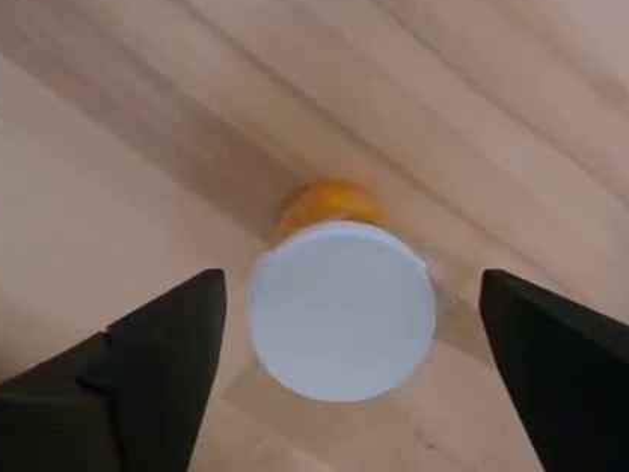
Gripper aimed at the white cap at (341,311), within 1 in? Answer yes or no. yes
